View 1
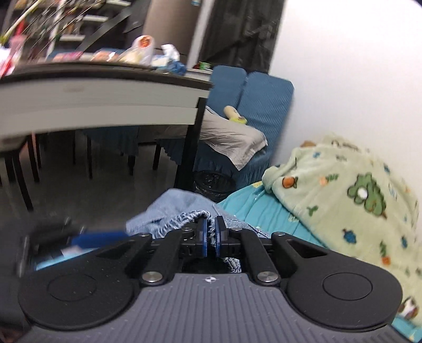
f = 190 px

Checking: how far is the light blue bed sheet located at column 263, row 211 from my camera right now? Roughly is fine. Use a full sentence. The picture puts the light blue bed sheet located at column 263, row 211 at a depth of 63cm.
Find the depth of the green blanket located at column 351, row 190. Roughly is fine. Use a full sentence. From where the picture was taken, the green blanket located at column 351, row 190 is about 56cm away.
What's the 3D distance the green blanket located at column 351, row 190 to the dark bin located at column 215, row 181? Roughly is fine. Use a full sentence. The Euclidean distance from the green blanket located at column 351, row 190 to the dark bin located at column 215, row 181 measures 71cm.
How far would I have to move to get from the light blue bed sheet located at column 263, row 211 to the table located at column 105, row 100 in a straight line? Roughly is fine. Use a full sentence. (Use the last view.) The real-world distance between the light blue bed sheet located at column 263, row 211 and the table located at column 105, row 100 is approximately 62cm.
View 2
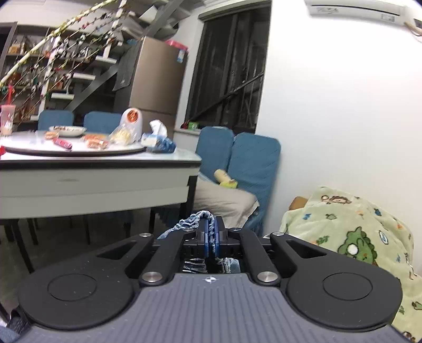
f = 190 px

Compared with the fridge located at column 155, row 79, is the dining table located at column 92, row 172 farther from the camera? No.
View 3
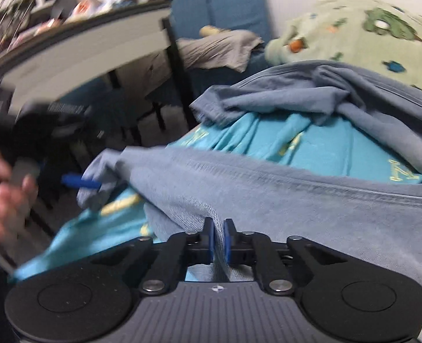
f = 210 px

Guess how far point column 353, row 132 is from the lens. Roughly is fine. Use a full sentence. The distance between the lens and point column 353, row 132 is 28cm.
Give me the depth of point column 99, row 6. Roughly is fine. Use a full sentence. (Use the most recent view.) The distance from the camera to point column 99, row 6 is 56cm.
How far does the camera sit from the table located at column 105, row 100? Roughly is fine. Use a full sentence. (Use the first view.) The picture puts the table located at column 105, row 100 at a depth of 52cm.
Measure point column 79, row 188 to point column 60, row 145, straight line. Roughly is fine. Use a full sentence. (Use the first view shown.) In the real scene, point column 79, row 188 and point column 60, row 145 are separated by 82cm, point to point.
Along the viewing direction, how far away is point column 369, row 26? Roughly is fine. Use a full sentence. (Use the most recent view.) The range from the camera to point column 369, row 26 is 38cm.
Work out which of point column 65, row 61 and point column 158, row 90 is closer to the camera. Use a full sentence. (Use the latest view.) Looking at point column 65, row 61 and point column 158, row 90, the camera sits closer to point column 65, row 61.
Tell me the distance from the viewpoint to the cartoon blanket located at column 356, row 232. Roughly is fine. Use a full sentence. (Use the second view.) The distance between the camera and the cartoon blanket located at column 356, row 232 comes out to 59cm.
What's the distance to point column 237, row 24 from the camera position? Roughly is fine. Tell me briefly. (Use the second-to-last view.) The camera is separated from point column 237, row 24 by 149cm.
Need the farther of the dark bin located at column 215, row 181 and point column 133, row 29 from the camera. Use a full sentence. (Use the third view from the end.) Between point column 133, row 29 and the dark bin located at column 215, row 181, the one that lies farther from the camera is point column 133, row 29.
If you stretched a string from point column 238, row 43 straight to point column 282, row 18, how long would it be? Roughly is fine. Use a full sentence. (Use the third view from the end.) Taking depth into account, point column 238, row 43 and point column 282, row 18 are 49cm apart.
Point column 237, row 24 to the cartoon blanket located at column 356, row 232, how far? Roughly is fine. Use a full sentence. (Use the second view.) Taking depth into account, point column 237, row 24 and the cartoon blanket located at column 356, row 232 are 190cm apart.
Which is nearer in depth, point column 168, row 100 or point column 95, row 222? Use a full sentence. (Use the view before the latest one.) Comparing point column 168, row 100 and point column 95, row 222, the smaller distance from the camera belongs to point column 95, row 222.
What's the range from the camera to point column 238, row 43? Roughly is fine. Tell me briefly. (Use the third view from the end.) The depth of point column 238, row 43 is 143cm.
